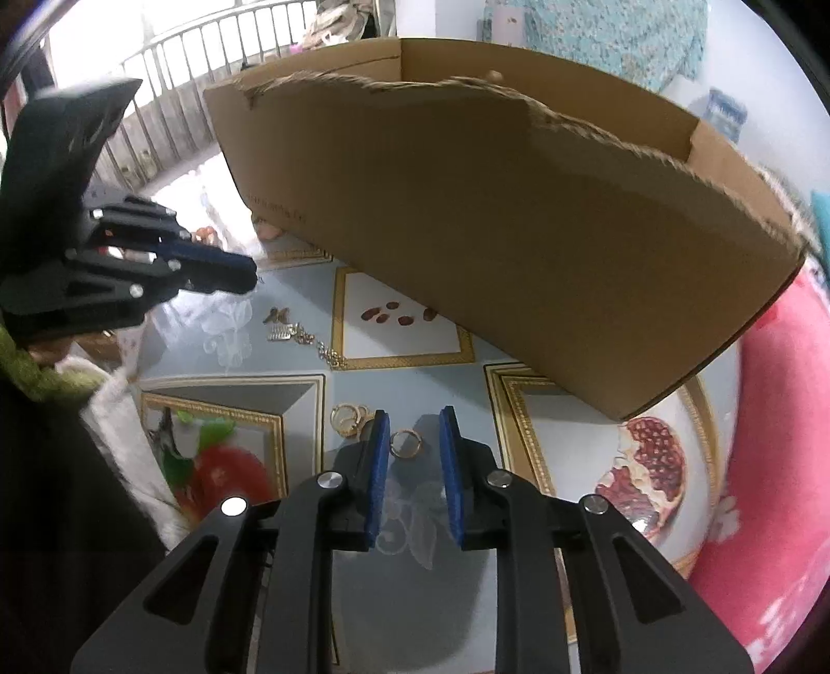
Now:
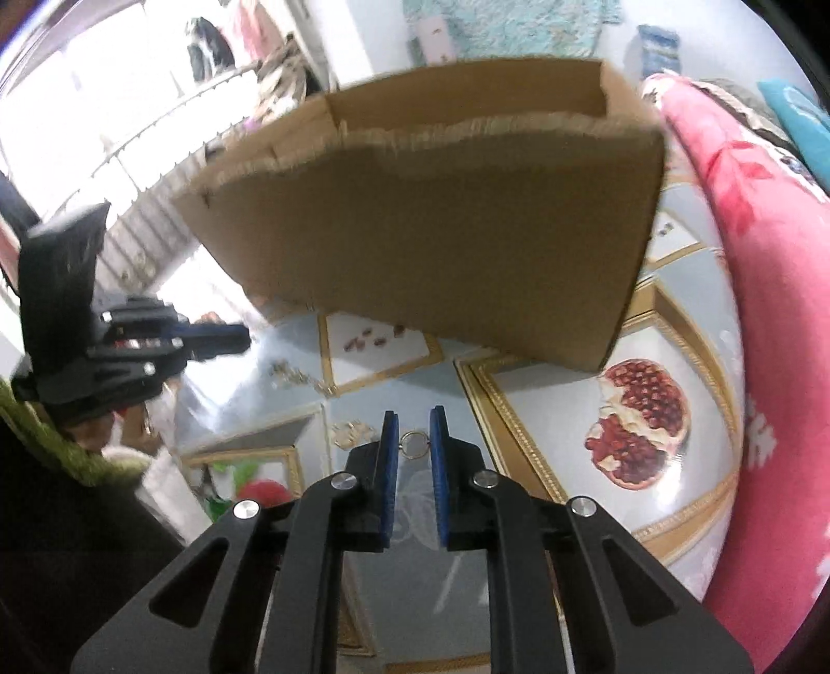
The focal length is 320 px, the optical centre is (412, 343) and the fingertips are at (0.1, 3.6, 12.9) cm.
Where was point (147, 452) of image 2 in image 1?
[100, 360]
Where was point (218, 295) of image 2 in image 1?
[212, 216]
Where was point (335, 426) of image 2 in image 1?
[336, 406]
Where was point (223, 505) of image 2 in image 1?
[181, 463]
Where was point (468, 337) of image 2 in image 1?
[506, 345]
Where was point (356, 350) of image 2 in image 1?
[375, 323]
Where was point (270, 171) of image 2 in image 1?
[358, 85]
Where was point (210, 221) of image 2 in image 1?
[246, 128]
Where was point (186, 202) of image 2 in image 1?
[223, 102]
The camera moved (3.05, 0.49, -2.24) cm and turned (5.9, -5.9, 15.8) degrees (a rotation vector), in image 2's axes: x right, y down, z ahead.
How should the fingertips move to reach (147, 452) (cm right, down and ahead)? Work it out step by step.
Same point in image 1: (100, 360)
Lens distortion: too large to triangulate
Depth ≈ 16.5 cm
Right of the camera ≈ -19.6 cm
Down from the camera ≈ 8.0 cm
From the fingertips = (right, down, depth) - fingertips = (-19.6, 8.0, 16.5) - (0.1, 3.6, 12.9) = (-19.7, 4.4, 3.6) cm
Between the fingers? no
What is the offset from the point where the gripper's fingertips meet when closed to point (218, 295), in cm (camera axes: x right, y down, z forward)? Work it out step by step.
Same point in image 1: (212, 216)
Lens distortion: too large to triangulate
Depth ≈ 27.8 cm
Right of the camera ≈ -19.5 cm
Down from the camera ≈ -4.9 cm
From the fingertips = (right, down, depth) - fingertips = (-19.5, -4.9, 27.8) - (0.1, 3.6, 12.9) = (-19.6, -8.5, 14.9) cm
Between the fingers? no
